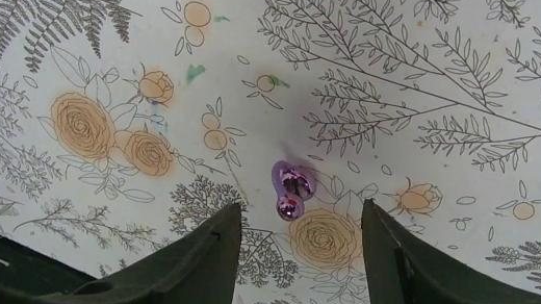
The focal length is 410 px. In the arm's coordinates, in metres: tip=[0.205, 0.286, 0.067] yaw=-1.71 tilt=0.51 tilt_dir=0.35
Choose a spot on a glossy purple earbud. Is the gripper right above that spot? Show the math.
Glossy purple earbud: at (294, 183)
Where the gripper would land: (331, 154)
Offset right in the image ≈ -0.015 m
Offset up in the image ≈ -0.013 m
Image right, in the arm's axes = (cos(yaw), sin(yaw)) = (cos(-1.71), sin(-1.71)) = (-0.139, -0.990)
Image up, in the arm's axes = (-sin(yaw), cos(yaw)) = (0.990, -0.139)
Move = offset right × image right + offset up × image up = -0.015 × (-0.139, -0.990) + (-0.013) × (0.990, -0.139) = (-0.011, 0.017) m
Goal = tip + move = (0.205, 0.286) + (-0.011, 0.017) = (0.194, 0.303) m
Distance to move = √((-0.011)² + 0.017²) = 0.02025 m
Lined up (within 0.02 m)? 0.02025 ≥ 0.02, so no
